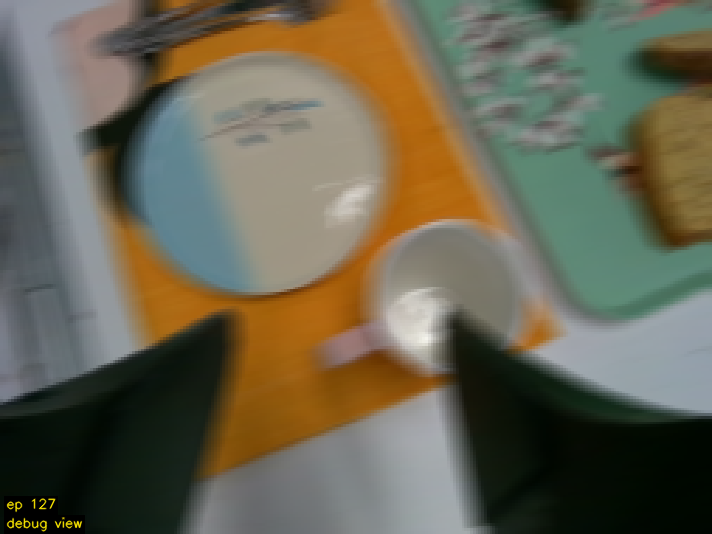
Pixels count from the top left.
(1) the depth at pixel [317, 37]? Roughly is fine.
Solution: Approximately 38 centimetres.
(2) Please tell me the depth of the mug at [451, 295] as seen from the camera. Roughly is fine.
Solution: Approximately 30 centimetres.
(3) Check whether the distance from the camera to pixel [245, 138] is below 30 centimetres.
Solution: No.
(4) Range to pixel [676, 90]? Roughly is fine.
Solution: Approximately 36 centimetres.
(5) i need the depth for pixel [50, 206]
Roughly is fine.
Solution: Approximately 37 centimetres.
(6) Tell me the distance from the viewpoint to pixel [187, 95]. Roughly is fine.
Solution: Approximately 37 centimetres.
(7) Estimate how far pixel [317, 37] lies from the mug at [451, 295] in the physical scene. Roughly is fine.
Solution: Approximately 26 centimetres.
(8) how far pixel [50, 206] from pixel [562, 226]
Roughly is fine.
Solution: Approximately 42 centimetres.
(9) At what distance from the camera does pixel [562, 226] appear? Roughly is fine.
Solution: Approximately 34 centimetres.
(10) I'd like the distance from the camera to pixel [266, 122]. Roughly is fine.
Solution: Approximately 36 centimetres.
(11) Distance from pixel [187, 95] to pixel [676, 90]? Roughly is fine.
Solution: Approximately 41 centimetres.
